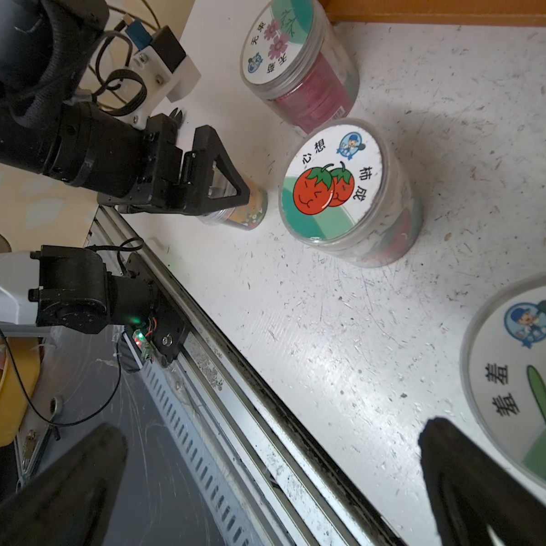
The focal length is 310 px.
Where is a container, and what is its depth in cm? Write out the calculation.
Location: (300, 73)
Opposite edges: (251, 90), (338, 41)
Apparent size = √((338 - 251)² + (90 - 41)²) = 100 px
True size ≈ 8.2 cm
Distance from the camera = focal length · true size / apparent size = 310 · 8.2 / 100 = 25.4 cm
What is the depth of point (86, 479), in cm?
8.2
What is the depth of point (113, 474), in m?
0.096
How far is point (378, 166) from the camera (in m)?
0.181
